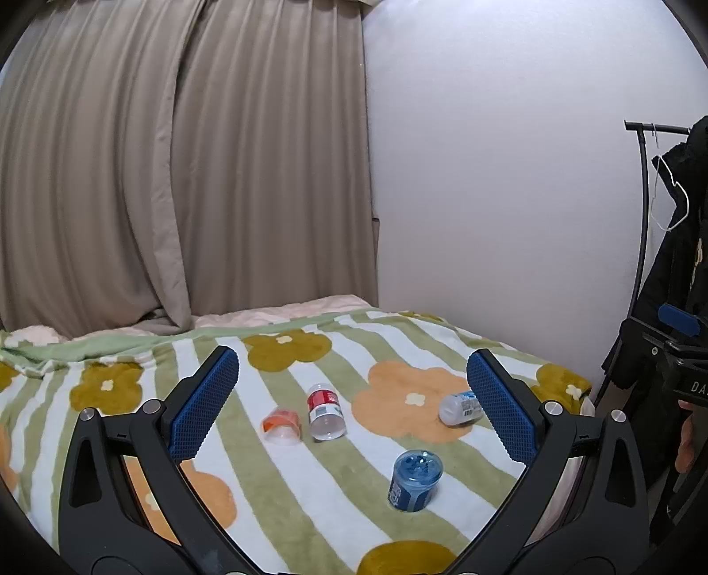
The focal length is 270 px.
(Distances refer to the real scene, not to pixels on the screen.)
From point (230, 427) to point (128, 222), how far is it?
759 millimetres

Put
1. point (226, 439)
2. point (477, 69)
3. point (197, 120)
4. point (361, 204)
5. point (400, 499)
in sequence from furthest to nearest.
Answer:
point (361, 204) > point (197, 120) > point (477, 69) > point (226, 439) > point (400, 499)

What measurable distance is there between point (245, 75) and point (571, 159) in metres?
1.197

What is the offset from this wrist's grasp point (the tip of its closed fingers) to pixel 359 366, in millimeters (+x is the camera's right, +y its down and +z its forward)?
(22, 190, 550)

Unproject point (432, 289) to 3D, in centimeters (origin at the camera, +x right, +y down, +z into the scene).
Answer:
(31.9, 4.4, 104.0)

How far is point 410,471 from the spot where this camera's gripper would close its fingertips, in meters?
0.276

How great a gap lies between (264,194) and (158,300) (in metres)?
0.591

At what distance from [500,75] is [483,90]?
3.18 inches

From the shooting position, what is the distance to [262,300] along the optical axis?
1.156 meters

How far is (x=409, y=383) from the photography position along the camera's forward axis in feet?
2.023

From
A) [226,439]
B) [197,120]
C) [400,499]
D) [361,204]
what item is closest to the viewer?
[400,499]

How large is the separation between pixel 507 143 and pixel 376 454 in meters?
0.839

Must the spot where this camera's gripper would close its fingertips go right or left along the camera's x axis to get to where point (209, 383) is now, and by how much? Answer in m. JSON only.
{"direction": "left", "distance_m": 0.049}

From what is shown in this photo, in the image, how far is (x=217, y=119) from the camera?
2.825 feet

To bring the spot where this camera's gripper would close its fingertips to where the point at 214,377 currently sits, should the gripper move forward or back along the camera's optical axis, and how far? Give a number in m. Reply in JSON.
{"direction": "back", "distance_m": 0.045}

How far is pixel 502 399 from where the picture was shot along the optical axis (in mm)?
76

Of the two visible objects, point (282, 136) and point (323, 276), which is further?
point (323, 276)

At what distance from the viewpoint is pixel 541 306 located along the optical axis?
66.2cm

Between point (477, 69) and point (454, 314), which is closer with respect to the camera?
point (477, 69)

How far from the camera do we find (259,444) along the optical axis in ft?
1.391

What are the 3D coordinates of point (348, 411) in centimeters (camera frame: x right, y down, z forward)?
(-0.7, 28.4, 53.7)

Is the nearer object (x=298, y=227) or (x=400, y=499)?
(x=400, y=499)

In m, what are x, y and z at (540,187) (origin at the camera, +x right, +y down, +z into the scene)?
(0.516, -0.250, 0.585)

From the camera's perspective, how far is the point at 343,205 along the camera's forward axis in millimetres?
1193

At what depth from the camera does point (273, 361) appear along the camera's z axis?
69.7 cm

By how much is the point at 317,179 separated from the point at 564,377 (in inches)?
44.45

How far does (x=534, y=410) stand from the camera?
0.063 metres
